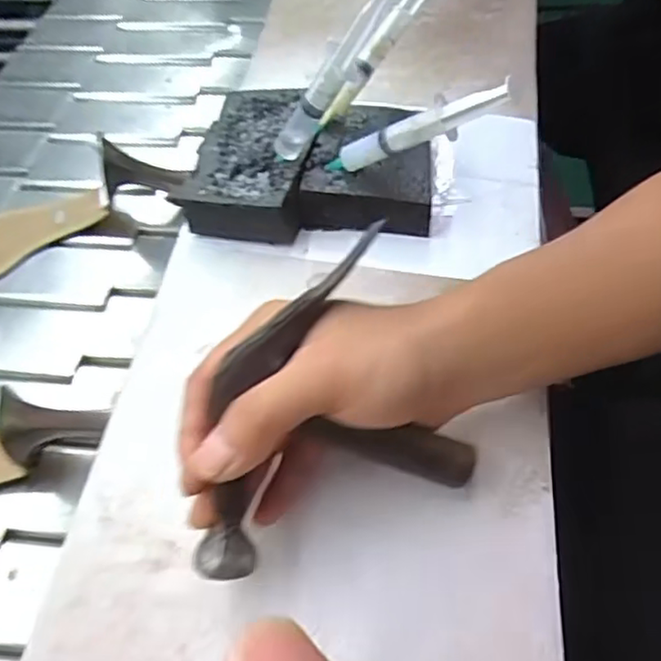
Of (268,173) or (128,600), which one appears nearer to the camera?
(128,600)

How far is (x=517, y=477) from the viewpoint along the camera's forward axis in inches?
13.06

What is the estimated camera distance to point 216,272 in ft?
1.457

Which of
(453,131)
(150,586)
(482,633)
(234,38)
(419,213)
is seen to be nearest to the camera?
(482,633)

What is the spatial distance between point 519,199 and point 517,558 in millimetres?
255

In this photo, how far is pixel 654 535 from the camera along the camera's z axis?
18.30 inches

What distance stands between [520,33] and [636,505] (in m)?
0.422

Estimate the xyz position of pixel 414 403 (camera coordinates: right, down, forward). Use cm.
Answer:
(3.8, 3.2, 27.8)

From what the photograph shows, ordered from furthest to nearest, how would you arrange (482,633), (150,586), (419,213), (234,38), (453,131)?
(234,38), (419,213), (453,131), (150,586), (482,633)

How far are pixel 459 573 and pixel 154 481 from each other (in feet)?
0.553

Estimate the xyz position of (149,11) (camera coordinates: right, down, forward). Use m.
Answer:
(-0.202, -0.363, 0.776)

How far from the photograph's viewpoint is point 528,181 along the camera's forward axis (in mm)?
462

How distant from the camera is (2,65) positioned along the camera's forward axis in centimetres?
75.1

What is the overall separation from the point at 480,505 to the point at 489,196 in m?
0.231

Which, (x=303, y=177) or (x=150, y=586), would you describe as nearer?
(x=150, y=586)

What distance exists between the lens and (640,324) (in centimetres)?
32.7

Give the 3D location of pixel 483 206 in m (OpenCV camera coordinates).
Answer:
(0.111, -0.088, 0.451)

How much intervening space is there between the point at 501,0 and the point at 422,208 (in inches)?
12.39

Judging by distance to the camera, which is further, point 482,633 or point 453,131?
point 453,131

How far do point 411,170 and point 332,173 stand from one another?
0.175ft

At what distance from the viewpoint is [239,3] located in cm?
77.1

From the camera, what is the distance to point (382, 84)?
1.771 feet

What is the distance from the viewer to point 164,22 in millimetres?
760
